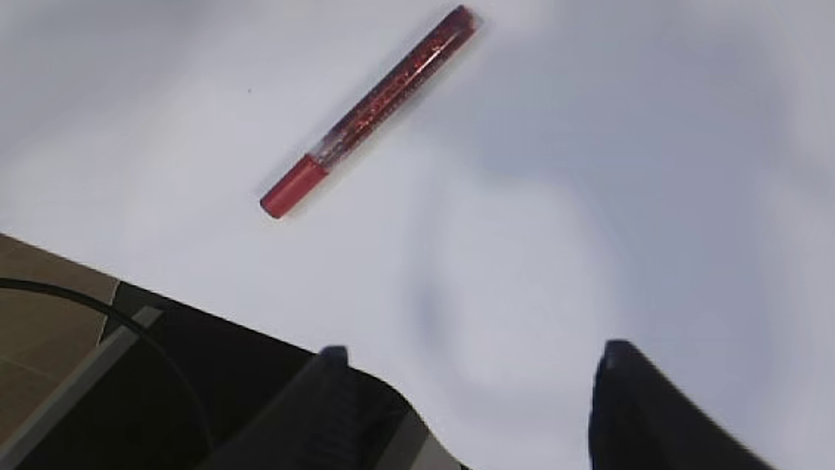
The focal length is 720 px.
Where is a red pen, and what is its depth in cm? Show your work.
Position in the image: (458, 25)
Endpoints: (267, 212), (472, 14)
Size in the image = sqrt((472 - 267)^2 + (212 - 14)^2) = 285 px
Real size ≈ 13.0 cm
Depth = focal length * real size / size in the image = 720 * 13.0 / 285 = 32.8 cm
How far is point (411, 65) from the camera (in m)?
0.329
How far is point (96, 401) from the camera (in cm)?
70.2
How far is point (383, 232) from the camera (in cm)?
34.2
